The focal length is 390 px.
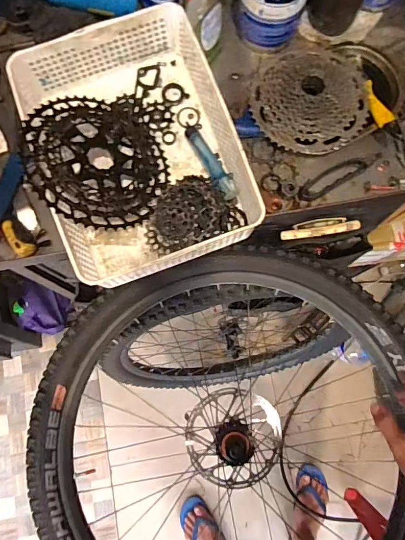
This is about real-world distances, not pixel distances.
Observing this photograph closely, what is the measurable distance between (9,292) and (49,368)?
760 millimetres

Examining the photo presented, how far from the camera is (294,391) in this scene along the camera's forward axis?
1340mm

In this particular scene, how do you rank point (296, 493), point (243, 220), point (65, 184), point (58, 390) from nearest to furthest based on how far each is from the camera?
1. point (65, 184)
2. point (243, 220)
3. point (58, 390)
4. point (296, 493)

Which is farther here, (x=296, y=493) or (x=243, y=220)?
(x=296, y=493)

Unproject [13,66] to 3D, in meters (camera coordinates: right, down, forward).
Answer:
(-0.244, -0.262, 0.530)

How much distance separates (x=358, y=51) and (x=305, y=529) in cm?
126.4

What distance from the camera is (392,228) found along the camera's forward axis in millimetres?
1015

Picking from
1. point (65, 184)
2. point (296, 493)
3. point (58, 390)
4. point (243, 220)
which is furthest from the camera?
point (296, 493)

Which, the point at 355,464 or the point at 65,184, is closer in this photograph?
the point at 65,184

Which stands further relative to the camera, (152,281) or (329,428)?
(329,428)

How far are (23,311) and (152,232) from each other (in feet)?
2.748

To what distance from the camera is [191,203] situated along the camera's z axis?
0.540 meters

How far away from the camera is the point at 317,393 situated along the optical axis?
135.1 cm

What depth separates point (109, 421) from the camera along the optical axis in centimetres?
132.8

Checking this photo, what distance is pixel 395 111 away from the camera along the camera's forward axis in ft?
2.046

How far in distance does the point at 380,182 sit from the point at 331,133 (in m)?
0.107

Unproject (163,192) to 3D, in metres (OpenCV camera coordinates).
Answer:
(-0.055, -0.109, 0.567)

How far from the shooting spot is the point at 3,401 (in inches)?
53.01

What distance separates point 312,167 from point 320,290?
0.702ft

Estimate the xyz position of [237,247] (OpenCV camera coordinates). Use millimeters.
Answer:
(64, -39, 713)

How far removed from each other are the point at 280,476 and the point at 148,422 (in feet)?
1.554

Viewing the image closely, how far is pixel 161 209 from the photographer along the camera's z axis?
542 millimetres

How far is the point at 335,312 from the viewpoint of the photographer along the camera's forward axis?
0.690 m
